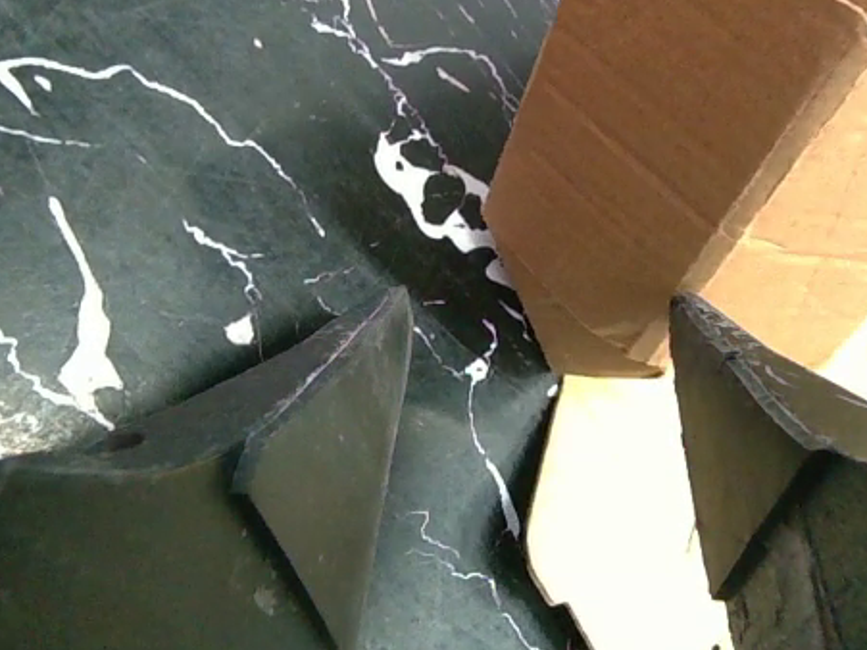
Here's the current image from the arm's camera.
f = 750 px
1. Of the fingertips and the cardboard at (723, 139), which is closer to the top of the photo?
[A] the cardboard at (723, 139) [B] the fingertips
[A]
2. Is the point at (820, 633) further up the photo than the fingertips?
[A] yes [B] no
[B]
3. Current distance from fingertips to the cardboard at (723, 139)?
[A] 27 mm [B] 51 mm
[B]
